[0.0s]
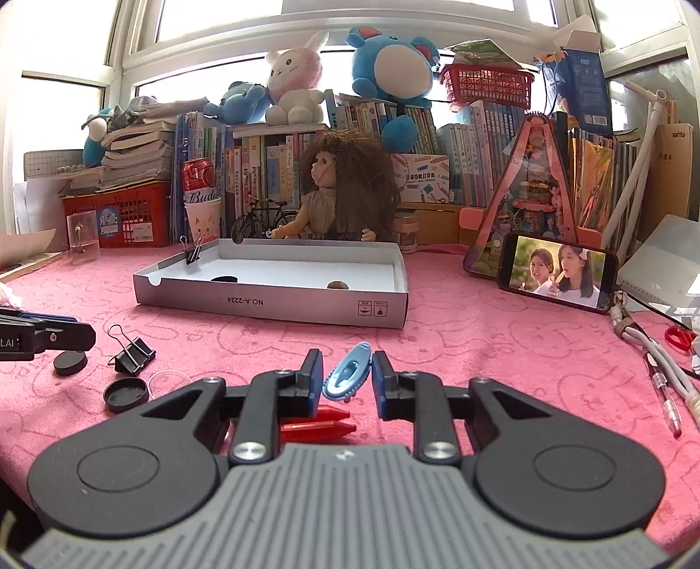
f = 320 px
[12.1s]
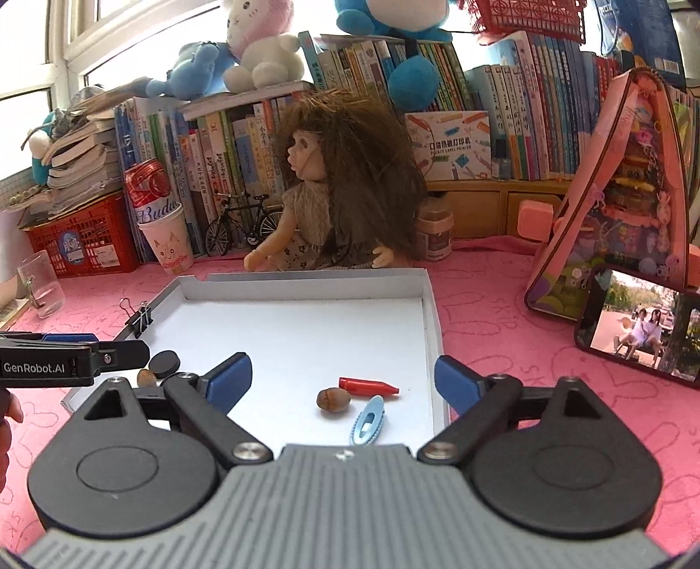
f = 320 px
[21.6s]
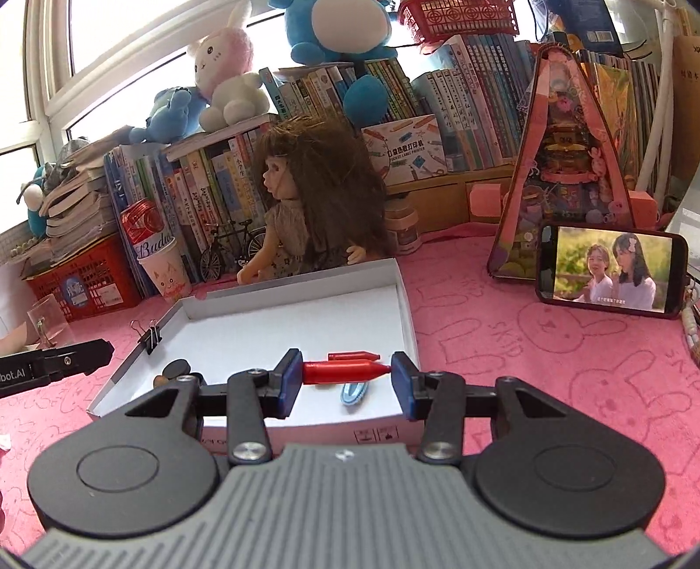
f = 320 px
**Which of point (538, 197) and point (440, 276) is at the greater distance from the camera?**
Of the pair point (538, 197) and point (440, 276), the one farther out is point (440, 276).

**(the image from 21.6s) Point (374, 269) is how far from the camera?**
The picture puts point (374, 269) at a depth of 38.1 cm.

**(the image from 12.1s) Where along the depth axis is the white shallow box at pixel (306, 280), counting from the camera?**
The camera sees the white shallow box at pixel (306, 280) at a depth of 34.9 cm.

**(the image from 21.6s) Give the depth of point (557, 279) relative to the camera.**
The z-distance from the camera to point (557, 279) is 27.1 cm.

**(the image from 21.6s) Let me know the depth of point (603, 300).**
Point (603, 300) lies at roughly 24.0 cm from the camera.

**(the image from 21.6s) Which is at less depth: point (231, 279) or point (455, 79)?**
Of point (231, 279) and point (455, 79), the lower depth value goes to point (455, 79).

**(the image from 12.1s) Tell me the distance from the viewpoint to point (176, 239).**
The distance between the lens and point (176, 239) is 44.9 cm.

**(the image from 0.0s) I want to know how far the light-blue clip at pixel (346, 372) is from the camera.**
Seen from the camera, the light-blue clip at pixel (346, 372) lies at a depth of 13.5 cm.

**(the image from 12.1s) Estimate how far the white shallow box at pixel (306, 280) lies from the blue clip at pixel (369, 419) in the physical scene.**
As the crow flies, the blue clip at pixel (369, 419) to the white shallow box at pixel (306, 280) is 18.1 cm.

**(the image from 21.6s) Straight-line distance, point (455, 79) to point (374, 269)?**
The real-world distance between point (455, 79) and point (374, 269) is approximately 32.7 cm.

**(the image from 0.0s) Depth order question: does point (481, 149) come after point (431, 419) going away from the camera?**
Yes.

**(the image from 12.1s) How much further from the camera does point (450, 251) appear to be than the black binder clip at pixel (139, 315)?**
The difference in camera distance, point (450, 251) minus the black binder clip at pixel (139, 315), is 12.5 cm.

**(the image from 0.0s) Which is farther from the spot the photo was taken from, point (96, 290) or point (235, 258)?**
Between point (96, 290) and point (235, 258), the object deeper in the scene is point (235, 258).

